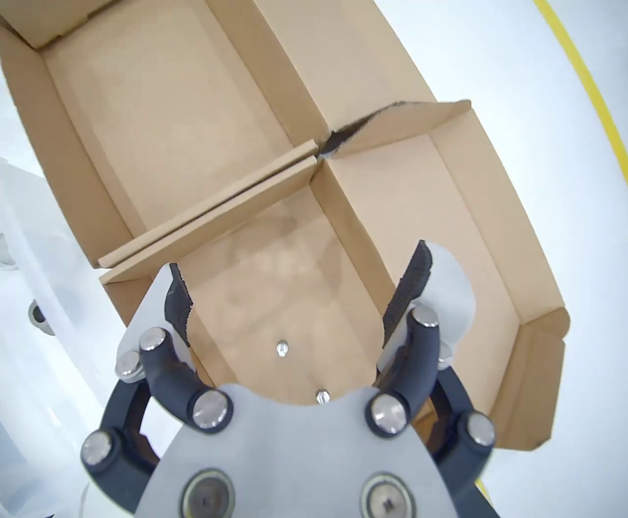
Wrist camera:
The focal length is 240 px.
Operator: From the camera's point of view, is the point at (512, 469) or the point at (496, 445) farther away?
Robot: the point at (512, 469)
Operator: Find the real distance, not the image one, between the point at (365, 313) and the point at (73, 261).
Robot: about 0.330 metres
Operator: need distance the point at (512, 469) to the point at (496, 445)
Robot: about 0.314 metres
